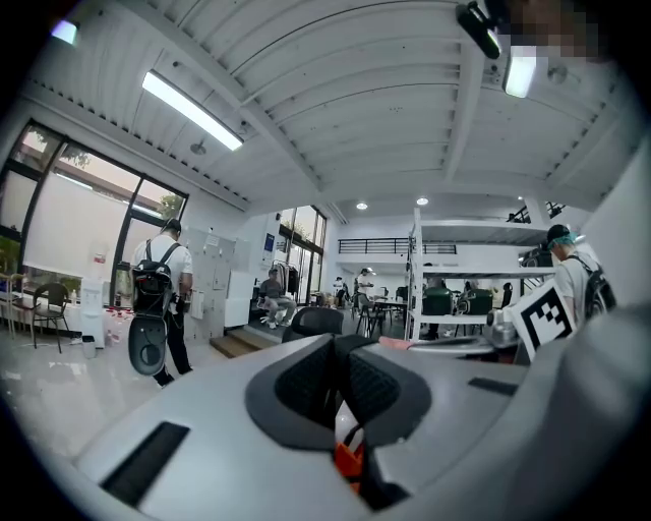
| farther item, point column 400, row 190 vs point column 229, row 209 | Point column 229, row 209. |
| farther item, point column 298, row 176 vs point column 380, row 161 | Point column 298, row 176. |
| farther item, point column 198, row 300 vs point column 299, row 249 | Point column 299, row 249. |
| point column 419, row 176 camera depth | 1.88 m. |
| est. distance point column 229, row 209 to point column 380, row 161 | 3.11 m. |
